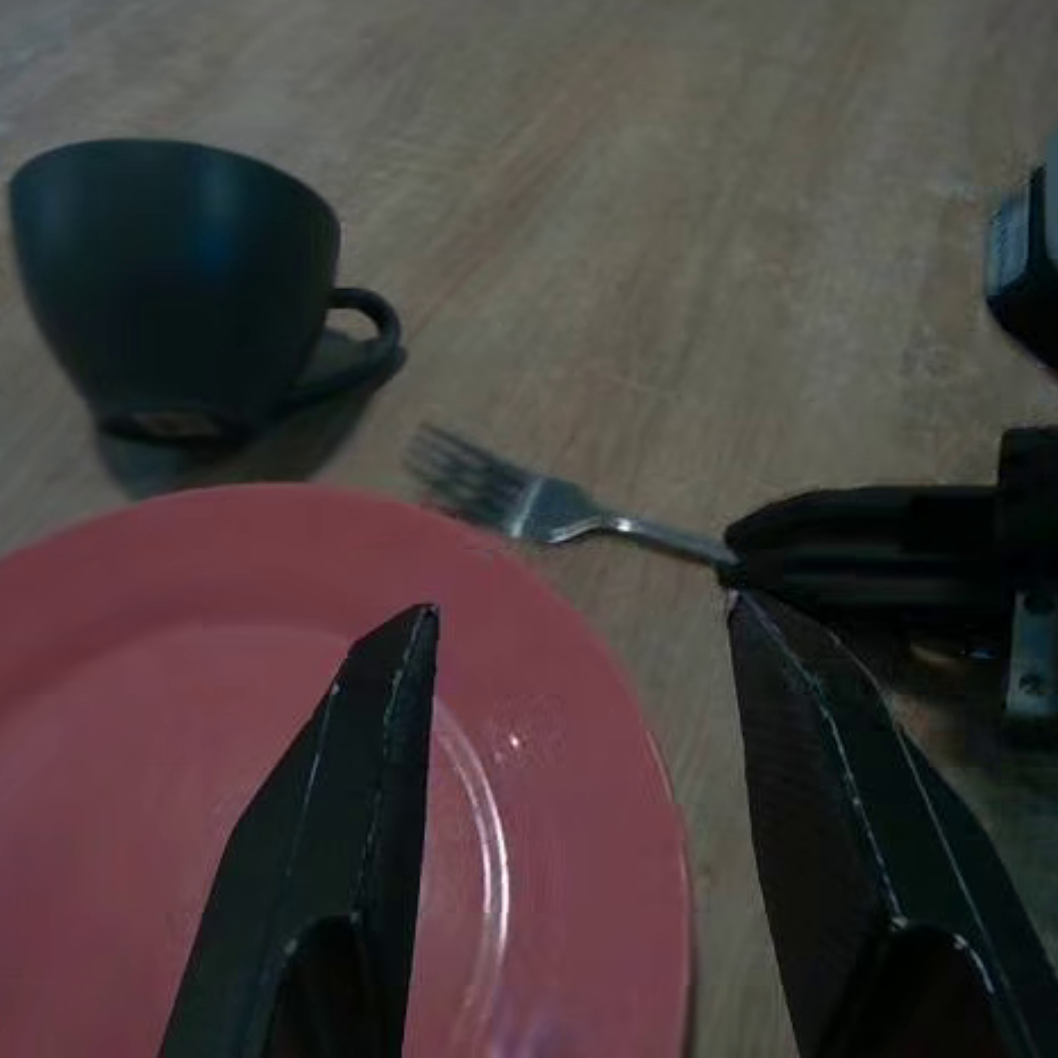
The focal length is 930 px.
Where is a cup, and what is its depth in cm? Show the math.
Pixel: (178, 262)
Opposite edges: (45, 336), (334, 215)
Apparent size = √((334 - 45)² + (336 - 215)²) = 313 px
True size ≈ 8.4 cm
Depth = focal length × true size / apparent size = 930 × 8.4 / 313 = 25.0 cm
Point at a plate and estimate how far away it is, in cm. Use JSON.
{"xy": [17, 795], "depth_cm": 20.7}
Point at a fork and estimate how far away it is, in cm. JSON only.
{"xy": [475, 484], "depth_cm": 27.0}
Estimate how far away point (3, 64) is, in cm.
45.1
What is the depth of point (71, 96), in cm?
42.8
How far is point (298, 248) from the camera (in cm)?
25.2
